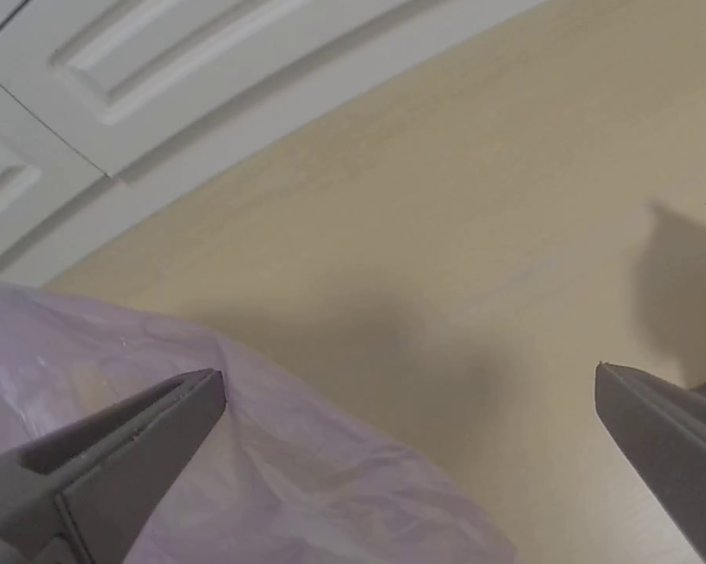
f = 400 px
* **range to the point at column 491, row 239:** 280 millimeters
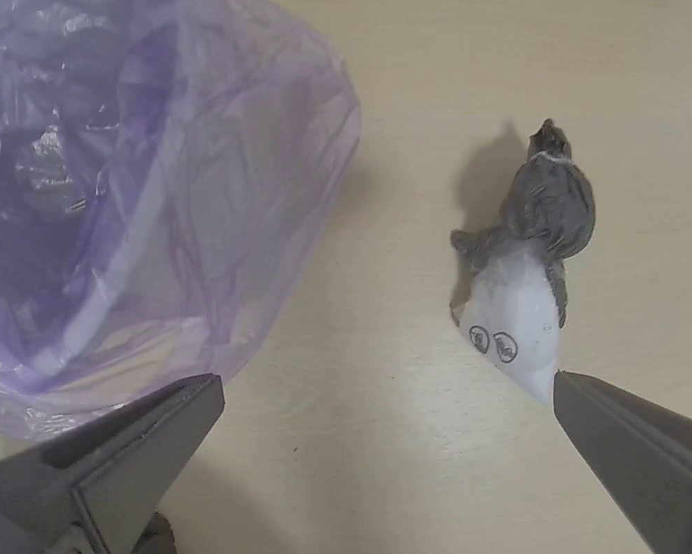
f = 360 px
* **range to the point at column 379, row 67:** 336 millimeters
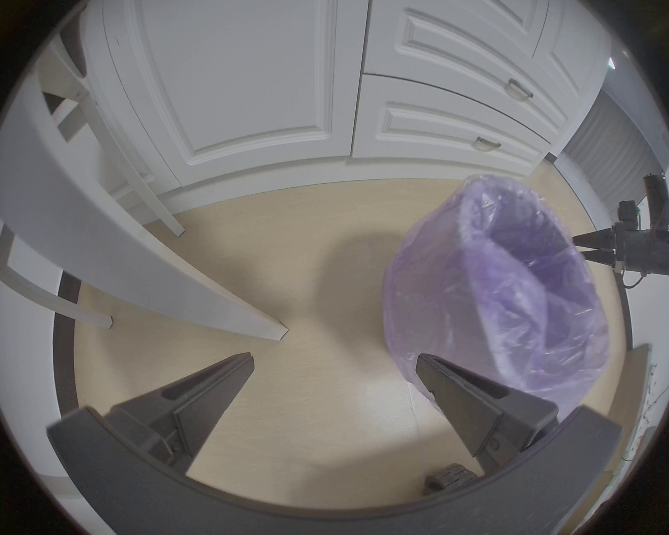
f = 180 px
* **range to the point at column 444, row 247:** 111 millimeters
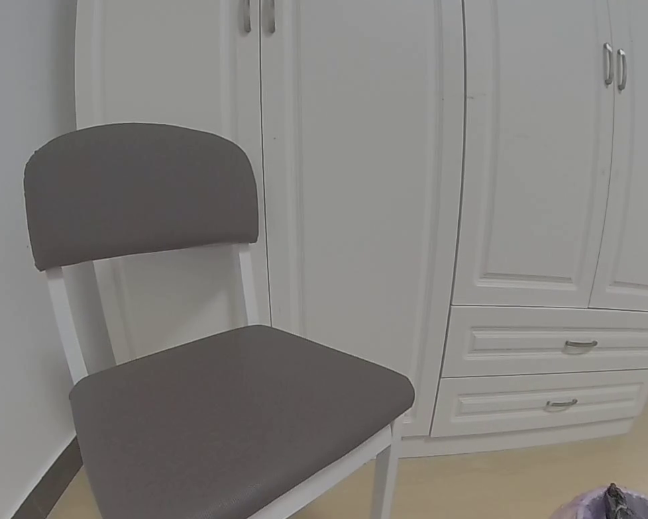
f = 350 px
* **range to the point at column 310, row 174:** 699 millimeters
